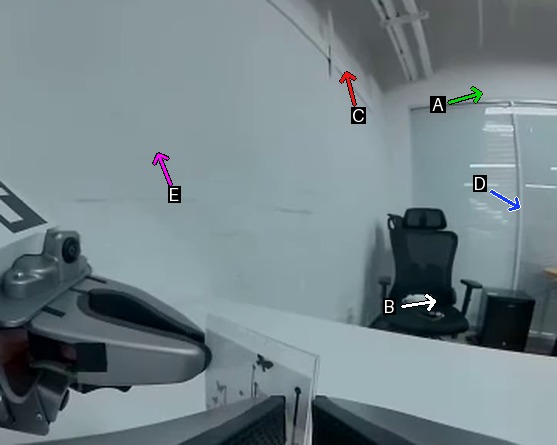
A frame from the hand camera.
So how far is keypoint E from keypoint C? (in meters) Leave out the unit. 1.56
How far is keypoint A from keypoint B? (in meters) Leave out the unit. 2.06
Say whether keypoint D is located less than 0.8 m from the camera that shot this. no
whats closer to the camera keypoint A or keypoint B keypoint B
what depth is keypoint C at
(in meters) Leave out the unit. 1.63
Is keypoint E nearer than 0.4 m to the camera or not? no
